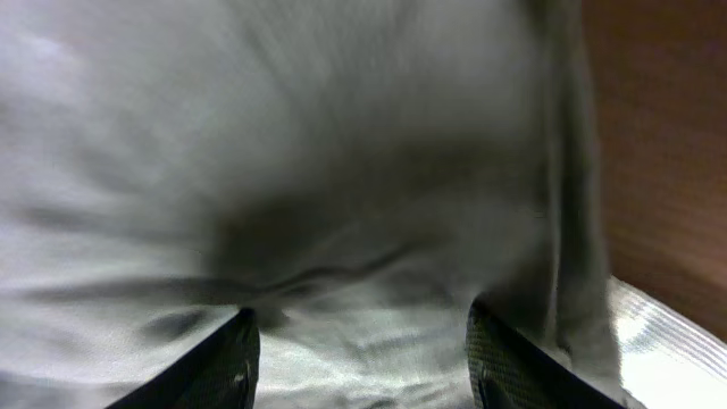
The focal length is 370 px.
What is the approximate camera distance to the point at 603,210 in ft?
0.31

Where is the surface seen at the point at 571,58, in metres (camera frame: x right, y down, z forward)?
(0.049, -0.033, 0.084)

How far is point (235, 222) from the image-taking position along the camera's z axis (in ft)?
0.35

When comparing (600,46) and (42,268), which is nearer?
(600,46)

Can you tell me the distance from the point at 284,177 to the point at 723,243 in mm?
117

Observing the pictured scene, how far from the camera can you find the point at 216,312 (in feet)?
0.39

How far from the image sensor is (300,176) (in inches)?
3.93

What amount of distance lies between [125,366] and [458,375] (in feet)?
0.39

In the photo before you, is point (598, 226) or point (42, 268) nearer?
point (598, 226)

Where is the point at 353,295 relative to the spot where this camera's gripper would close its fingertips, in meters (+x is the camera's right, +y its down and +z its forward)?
(-0.002, -0.007, 0.016)

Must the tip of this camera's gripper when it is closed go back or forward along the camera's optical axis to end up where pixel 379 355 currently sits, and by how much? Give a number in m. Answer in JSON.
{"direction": "forward", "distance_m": 0.023}

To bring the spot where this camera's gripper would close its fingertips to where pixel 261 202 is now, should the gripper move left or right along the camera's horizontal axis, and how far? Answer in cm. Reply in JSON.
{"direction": "left", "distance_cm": 2.7}

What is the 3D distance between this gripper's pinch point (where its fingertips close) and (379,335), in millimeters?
22

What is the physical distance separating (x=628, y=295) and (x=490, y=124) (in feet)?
0.21

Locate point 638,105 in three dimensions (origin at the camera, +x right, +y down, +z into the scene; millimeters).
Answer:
(66, -23, 86)

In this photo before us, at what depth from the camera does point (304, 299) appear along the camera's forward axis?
113mm

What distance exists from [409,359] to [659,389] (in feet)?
0.25

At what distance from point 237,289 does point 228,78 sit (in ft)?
0.20

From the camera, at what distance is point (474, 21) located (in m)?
0.08

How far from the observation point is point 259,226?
4.18 inches

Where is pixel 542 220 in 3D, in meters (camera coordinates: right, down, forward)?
(0.048, 0.005, 0.097)

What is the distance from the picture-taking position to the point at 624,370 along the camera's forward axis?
4.31 inches

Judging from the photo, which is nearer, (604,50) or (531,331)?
(604,50)

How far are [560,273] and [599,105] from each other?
0.04 meters

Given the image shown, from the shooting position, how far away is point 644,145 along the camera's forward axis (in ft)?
0.29
